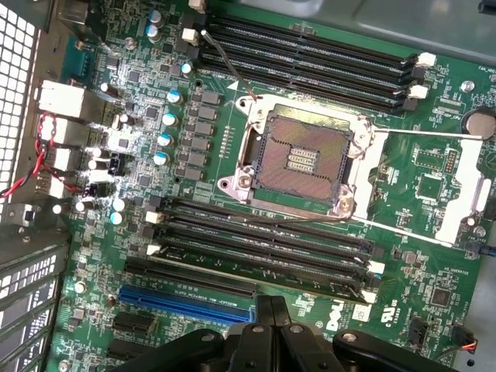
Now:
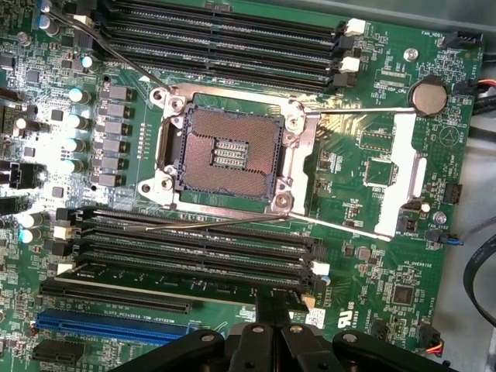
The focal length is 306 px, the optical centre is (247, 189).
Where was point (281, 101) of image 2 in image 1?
[351, 118]
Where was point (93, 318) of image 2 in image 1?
[165, 295]
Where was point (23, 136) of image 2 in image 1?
[119, 129]
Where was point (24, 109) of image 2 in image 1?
[122, 105]
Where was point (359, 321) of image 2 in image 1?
[400, 317]
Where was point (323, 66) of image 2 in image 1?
[391, 90]
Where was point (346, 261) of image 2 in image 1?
[393, 263]
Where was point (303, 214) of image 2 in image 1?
[365, 218]
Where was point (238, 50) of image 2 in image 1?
[317, 70]
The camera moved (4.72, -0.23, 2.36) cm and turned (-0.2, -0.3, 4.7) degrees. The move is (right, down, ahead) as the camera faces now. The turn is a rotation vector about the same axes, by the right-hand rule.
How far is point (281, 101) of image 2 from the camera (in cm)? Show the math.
Same point in image 1: (351, 118)
Lens distortion: small
Without the rotation = (351, 118) rotated by (0.2, 0.3, -4.7) degrees = (347, 108)
Parallax in x = 347 - 281 = 66 px
Pixels from centre = 347 - 247 = 100 px
Depth = (focal length * move right - pixels from centre * move ahead) / parallax = (306 * 4.72 - 100 * 2.36) / 66 = (1444.32 - 236) / 66 = 1208.32 / 66 = 18.3 cm
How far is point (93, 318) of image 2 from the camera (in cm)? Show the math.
Same point in image 1: (165, 295)
Lens distortion: small
Without the rotation = (165, 295) rotated by (0.2, 0.3, -4.7) degrees = (176, 300)
Parallax in x = 176 - 93 = 83 px
Pixels from centre = 176 - 247 = -71 px
Depth = (focal length * move right - pixels from centre * move ahead) / parallax = (306 * 4.72 - (-71) * 2.36) / 83 = (1444.32 - (-167.56)) / 83 = 1611.88 / 83 = 19.4 cm
